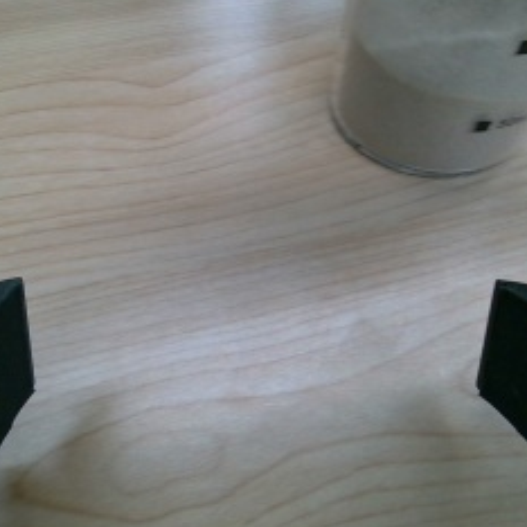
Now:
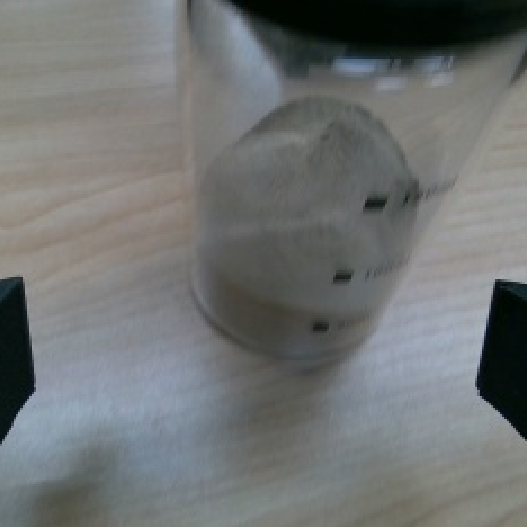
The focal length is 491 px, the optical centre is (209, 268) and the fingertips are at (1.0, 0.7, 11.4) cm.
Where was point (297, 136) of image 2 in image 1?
out of view
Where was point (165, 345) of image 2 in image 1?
[316, 172]
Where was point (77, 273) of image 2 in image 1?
[224, 120]
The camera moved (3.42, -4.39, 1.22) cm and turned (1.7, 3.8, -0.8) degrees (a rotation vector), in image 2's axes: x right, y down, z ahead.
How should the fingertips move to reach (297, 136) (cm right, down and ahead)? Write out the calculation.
Same point in image 1: out of view, so can't triangulate
Depth by eye ≈ 8.5 cm
Right of the camera = (x − centre x) × depth / focal length = (297 − 209) × 8.5 / 491 = 1.5 cm
Down from the camera = (y − centre y) × depth / focal length = (136 − 268) × 8.5 / 491 = -2.3 cm
From the fingertips = (right, down, depth) − fingertips = (1.5, -2.3, 8.5) − (1.0, 0.7, 11.4) = (0.5, -3.0, -2.9) cm
Between the fingers? no
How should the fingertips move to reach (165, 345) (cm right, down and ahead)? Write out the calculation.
Same point in image 1: (316, 172)
Lens distortion: small
Without the rotation = (316, 172) rotated by (-1.7, -3.8, 0.8) degrees = (283, 189)
Disparity in y = 189 − 345 = -156 px
Pixels from centre = 189 − 268 = -79 px
Depth = (focal length × move down − pixels from centre × move ahead) / disparity = (491 × (-4.39) − (-79) × 1.22) / (-156) = (-2155.49 − (-96.38)) / (-156) = -2059.11 / (-156) = 13.2 cm
Right of the camera = (x − centre x) × depth / focal length = (165 − 209) × 13.2 / 491 = -1.2 cm
Down from the camera = (y − centre y) × depth / focal length = (345 − 268) × 13.2 / 491 = 2.1 cm
From the fingertips = (right, down, depth) − fingertips = (-1.2, 2.1, 13.2) − (1.0, 0.7, 11.4) = (-2.2, 1.4, 1.8) cm
Between the fingers? no
